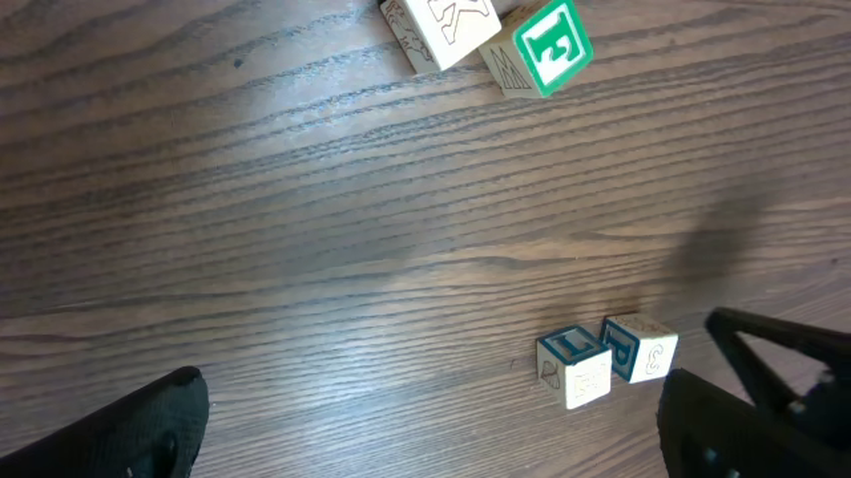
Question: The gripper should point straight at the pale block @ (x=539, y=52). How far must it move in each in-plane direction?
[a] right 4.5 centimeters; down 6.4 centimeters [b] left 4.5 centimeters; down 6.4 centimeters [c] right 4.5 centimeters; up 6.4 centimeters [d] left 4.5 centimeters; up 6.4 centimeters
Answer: c

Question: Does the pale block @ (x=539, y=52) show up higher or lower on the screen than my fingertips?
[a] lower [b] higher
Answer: b

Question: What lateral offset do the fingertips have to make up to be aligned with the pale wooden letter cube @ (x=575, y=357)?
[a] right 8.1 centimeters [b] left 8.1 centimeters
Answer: a

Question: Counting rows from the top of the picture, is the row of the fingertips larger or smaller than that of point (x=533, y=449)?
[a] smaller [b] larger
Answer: a

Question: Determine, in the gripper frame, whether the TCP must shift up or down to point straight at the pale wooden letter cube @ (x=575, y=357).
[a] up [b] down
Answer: b

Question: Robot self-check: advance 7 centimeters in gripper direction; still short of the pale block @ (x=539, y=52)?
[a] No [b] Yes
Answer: b

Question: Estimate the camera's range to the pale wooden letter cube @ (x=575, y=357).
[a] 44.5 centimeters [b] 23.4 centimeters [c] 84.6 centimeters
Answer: b

